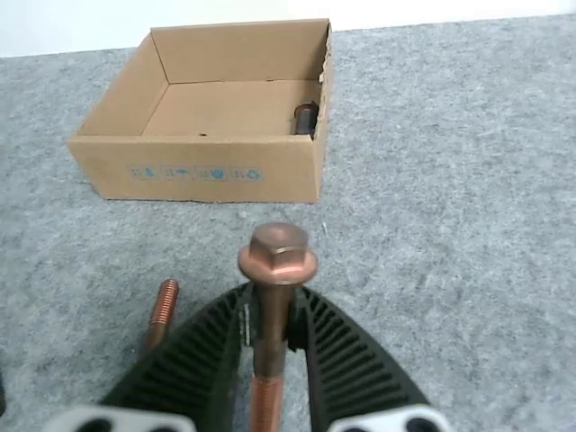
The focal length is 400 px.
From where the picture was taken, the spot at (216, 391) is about 8.1 cm away.
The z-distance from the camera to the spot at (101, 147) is 24.2 cm.
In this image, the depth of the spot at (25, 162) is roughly 32.1 cm.
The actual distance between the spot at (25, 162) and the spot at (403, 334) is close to 31.0 cm.
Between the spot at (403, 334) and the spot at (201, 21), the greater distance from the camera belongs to the spot at (201, 21).
